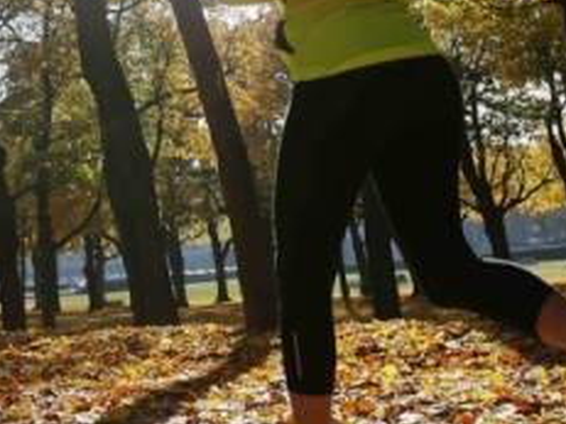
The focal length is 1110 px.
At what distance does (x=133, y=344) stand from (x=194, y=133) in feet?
79.6

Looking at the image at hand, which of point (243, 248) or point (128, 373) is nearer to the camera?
point (128, 373)

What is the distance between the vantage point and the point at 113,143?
14844mm

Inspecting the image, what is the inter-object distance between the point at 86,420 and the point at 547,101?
3438 centimetres

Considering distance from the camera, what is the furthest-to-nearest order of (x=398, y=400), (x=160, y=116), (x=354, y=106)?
(x=160, y=116), (x=398, y=400), (x=354, y=106)

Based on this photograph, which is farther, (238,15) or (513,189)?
(513,189)

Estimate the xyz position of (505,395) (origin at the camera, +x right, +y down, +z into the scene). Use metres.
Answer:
(1.25, 1.02, 6.44)

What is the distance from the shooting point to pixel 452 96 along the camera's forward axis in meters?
3.44

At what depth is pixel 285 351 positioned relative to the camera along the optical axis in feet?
11.8

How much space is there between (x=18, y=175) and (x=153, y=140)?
201 inches

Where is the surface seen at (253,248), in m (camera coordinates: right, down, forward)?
(-0.32, 0.38, 11.90)

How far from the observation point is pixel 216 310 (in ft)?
117

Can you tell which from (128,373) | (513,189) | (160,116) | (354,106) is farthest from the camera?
(513,189)

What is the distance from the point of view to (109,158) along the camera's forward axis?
1517 cm

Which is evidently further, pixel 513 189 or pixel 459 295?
pixel 513 189

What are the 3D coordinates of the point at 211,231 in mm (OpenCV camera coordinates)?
(-3273, 867, 50952)

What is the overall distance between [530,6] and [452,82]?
1804 cm

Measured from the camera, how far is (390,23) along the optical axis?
11.0ft

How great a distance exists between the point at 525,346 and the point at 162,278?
7382mm

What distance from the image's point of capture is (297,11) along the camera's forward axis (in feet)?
11.0

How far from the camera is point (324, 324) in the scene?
3531mm

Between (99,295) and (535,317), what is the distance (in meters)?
44.5

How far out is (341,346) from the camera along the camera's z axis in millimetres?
10171
